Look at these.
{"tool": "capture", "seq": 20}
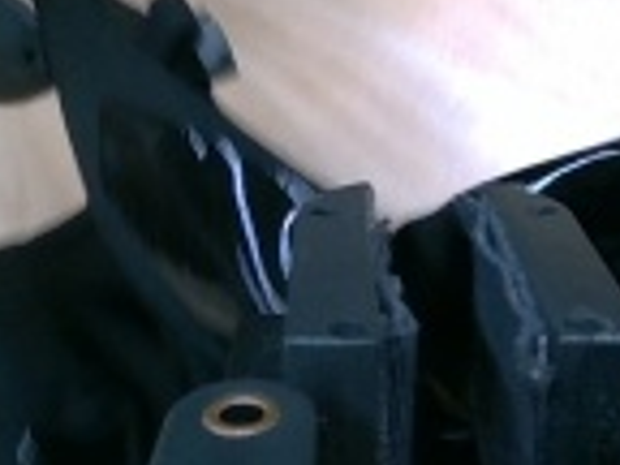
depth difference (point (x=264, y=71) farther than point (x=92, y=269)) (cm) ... 4
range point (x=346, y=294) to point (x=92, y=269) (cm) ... 14
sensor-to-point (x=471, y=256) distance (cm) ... 9
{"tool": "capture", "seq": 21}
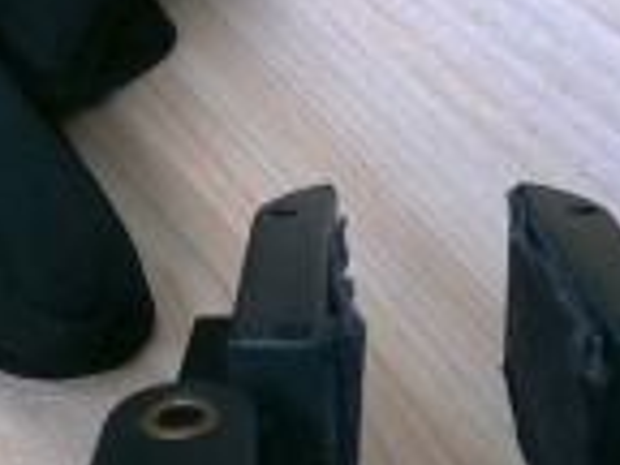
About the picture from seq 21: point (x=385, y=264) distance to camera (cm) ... 15
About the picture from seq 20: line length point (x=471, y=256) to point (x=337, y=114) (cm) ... 15
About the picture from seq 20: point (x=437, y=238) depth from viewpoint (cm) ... 10
